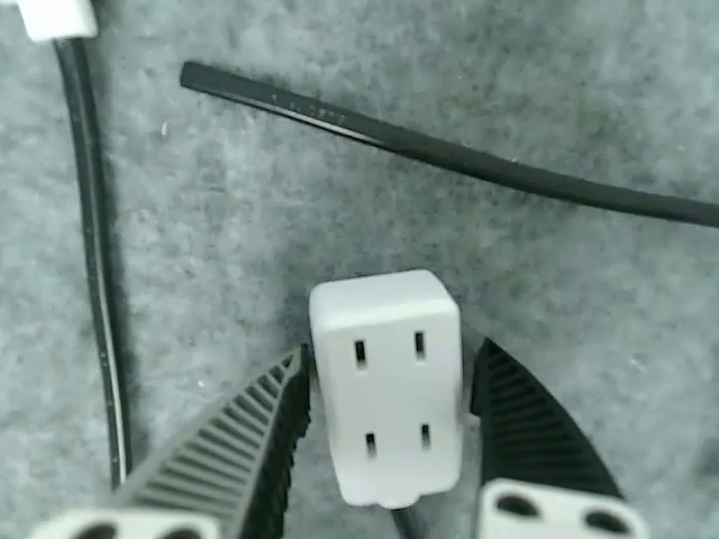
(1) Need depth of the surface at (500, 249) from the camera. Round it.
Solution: around 0.14 m
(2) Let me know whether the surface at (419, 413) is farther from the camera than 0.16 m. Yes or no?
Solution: no
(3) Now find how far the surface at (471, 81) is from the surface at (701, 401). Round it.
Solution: around 0.12 m
